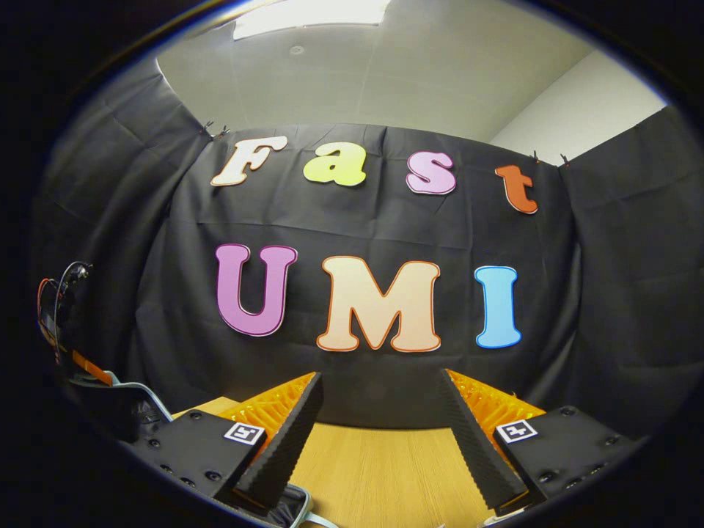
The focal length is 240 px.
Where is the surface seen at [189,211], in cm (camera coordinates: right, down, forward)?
(-66.4, -24.0, 75.5)

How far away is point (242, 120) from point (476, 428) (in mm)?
3137

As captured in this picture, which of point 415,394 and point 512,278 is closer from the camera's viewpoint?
point 415,394

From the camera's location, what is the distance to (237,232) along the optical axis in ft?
2.406

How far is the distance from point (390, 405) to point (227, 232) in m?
0.833

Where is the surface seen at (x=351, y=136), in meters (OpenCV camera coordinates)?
(-0.021, -0.647, 0.904)

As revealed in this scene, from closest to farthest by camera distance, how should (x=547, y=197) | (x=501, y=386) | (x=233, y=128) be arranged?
1. (x=501, y=386)
2. (x=547, y=197)
3. (x=233, y=128)

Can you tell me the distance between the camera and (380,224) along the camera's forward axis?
0.764 m

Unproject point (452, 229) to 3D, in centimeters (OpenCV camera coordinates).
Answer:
(35.1, -13.9, 76.0)

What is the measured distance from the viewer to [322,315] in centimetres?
66.1

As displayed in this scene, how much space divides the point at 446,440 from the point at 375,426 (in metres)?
0.241

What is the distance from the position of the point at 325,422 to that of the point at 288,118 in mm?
2903

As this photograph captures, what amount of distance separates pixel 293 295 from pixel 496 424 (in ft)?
2.144

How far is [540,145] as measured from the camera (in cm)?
114.9

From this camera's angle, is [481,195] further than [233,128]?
No

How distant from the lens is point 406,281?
0.704m

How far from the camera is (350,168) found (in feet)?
2.739

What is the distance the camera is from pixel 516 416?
66 millimetres

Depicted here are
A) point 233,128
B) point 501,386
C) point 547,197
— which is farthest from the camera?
point 233,128

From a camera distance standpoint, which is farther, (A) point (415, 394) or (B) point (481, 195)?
(B) point (481, 195)

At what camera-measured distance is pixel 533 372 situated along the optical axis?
1.978 feet

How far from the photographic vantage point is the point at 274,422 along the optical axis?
8.2 cm

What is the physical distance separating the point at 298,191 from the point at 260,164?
0.263m
